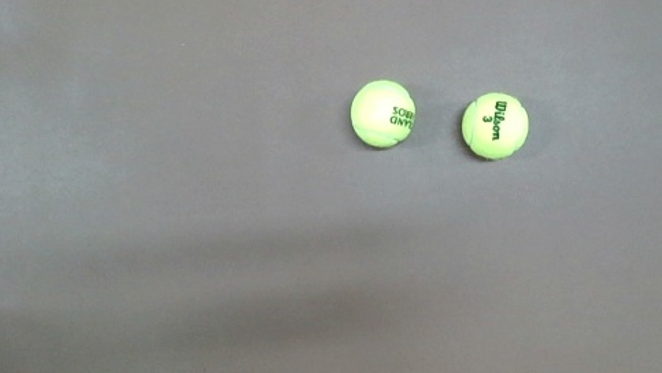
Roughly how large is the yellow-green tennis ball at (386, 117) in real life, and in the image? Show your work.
Actual size ≈ 6.6 cm
Opposite edges: (360, 90), (405, 136)
Apparent size = √((405 - 360)² + (136 - 90)²) = 64 px
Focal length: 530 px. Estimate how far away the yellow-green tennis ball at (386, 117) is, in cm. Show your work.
Distance from the camera = focal length × actual size / apparent size = 530 × 6.6 / 64 = 54.7 cm
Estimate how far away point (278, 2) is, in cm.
58.7
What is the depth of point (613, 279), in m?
0.596
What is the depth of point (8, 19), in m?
0.594
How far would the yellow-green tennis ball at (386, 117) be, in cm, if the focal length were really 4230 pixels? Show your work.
Distance from the camera = focal length × actual size / apparent size = 4230 × 6.6 / 64 = 436.2 cm
